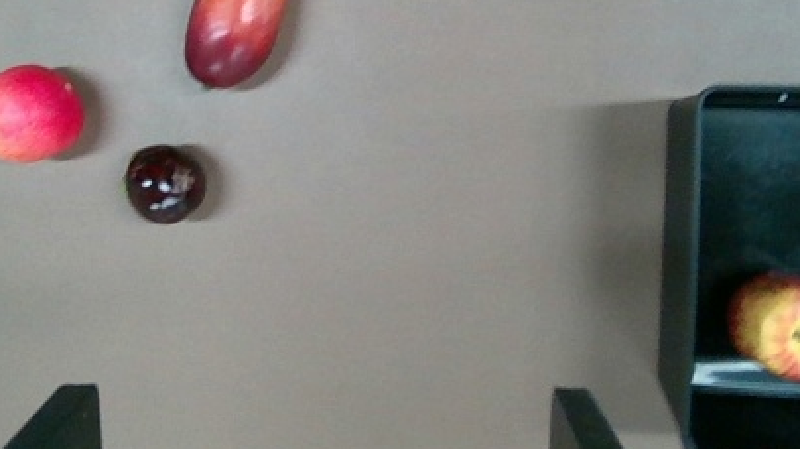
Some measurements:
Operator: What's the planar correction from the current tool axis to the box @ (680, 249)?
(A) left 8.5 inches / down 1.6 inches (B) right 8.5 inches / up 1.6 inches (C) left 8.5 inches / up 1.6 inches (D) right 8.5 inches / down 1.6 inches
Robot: (D)
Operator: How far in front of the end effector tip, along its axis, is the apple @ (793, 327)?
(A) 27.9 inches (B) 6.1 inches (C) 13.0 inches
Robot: (C)
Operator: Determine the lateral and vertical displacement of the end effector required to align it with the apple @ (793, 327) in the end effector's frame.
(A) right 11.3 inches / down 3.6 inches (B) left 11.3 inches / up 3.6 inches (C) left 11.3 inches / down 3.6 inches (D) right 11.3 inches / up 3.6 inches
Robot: (A)
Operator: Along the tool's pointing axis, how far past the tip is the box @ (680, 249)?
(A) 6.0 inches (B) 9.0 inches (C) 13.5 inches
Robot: (C)
